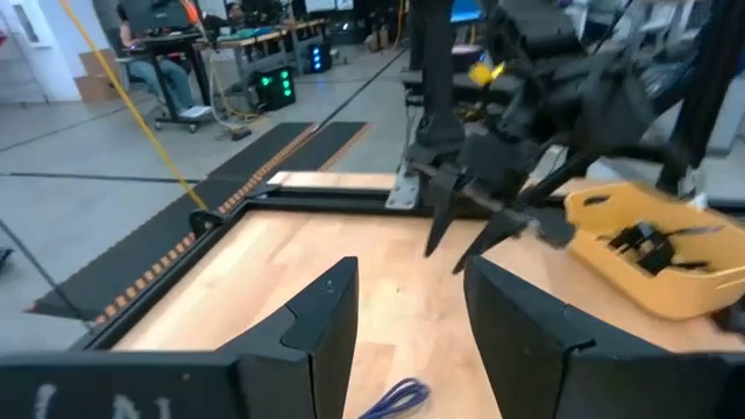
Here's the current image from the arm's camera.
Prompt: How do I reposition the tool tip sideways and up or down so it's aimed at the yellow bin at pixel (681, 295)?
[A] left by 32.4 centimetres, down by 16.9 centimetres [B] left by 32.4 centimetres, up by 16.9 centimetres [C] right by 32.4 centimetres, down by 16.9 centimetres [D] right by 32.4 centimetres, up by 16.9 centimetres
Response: C

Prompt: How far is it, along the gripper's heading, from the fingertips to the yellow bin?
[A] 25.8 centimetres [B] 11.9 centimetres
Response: A

